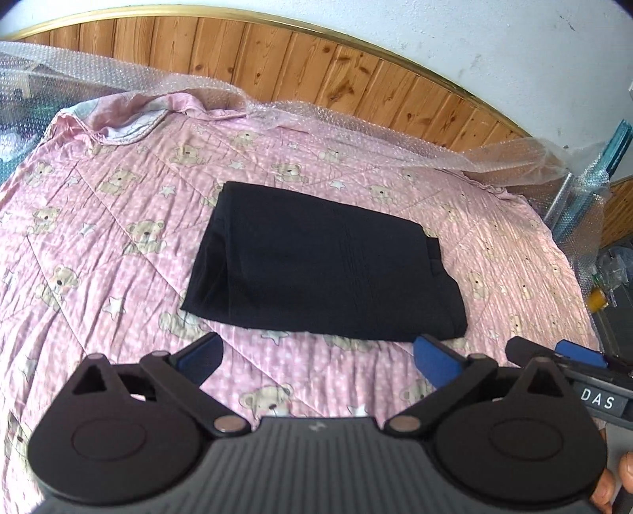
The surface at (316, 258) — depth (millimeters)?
360
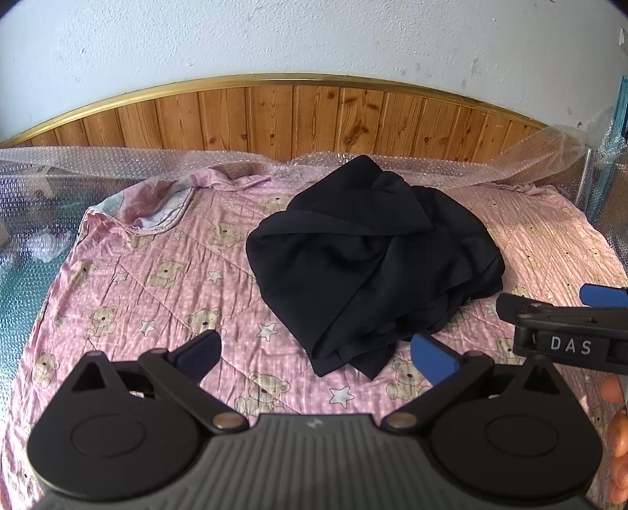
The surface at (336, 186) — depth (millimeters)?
418
